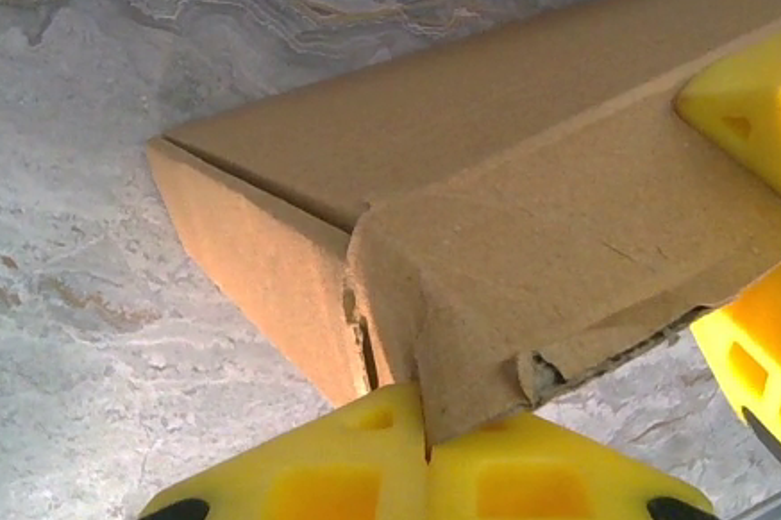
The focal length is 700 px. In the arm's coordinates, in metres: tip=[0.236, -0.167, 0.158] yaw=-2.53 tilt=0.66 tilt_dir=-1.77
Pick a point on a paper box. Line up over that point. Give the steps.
Paper box: pixel (547, 145)
Where the gripper would land: (323, 360)
Gap right in the image ~ 0.025 m
Gap up in the image ~ 0.037 m
Image right, in the arm's axes = (cos(yaw), sin(yaw)) = (cos(-2.53), sin(-2.53)) = (-0.819, -0.574)
Image up, in the arm's axes = (-sin(yaw), cos(yaw)) = (0.574, -0.819)
Move = gap right * image right + gap up * image up = 0.025 * (-0.819, -0.574) + 0.037 * (0.574, -0.819) = (0.001, -0.045) m
Goal = tip + move = (0.236, -0.167) + (0.001, -0.045) = (0.237, -0.212) m
Length of the move = sqrt(0.001**2 + (-0.045)**2) = 0.045 m
Lined up to begin with (within 0.02 m)? 0.045 >= 0.02, so no
